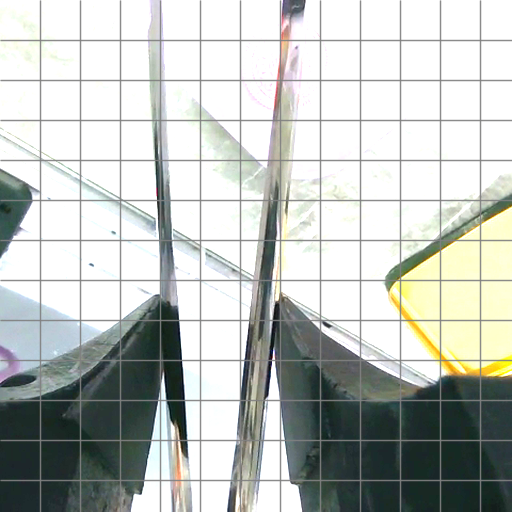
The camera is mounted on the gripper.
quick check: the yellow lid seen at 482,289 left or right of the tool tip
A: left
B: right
B: right
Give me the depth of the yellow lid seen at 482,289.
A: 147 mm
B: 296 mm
B: 296 mm
